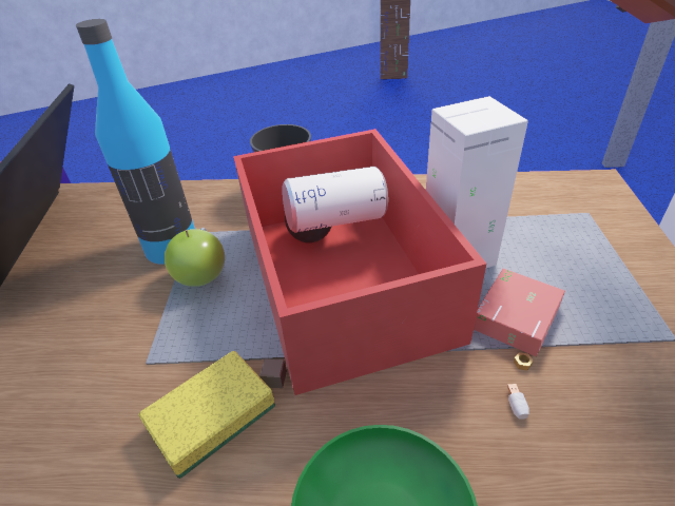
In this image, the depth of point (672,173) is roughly 199 cm.
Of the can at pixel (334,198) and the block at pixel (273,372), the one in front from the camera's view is the block.
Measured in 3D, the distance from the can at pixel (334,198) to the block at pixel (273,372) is 21 cm.
